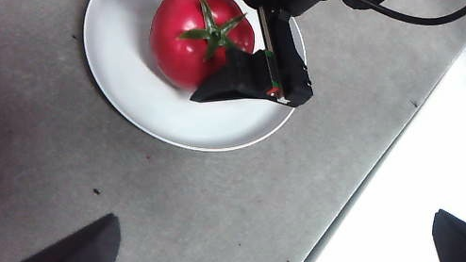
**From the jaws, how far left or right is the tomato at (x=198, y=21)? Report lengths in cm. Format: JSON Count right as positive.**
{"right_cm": -5.9}

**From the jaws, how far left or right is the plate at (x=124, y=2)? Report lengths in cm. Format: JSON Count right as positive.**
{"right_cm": -12.8}

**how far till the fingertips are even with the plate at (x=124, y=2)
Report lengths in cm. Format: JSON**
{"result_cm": 26.3}

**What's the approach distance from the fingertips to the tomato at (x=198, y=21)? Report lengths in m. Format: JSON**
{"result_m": 0.214}

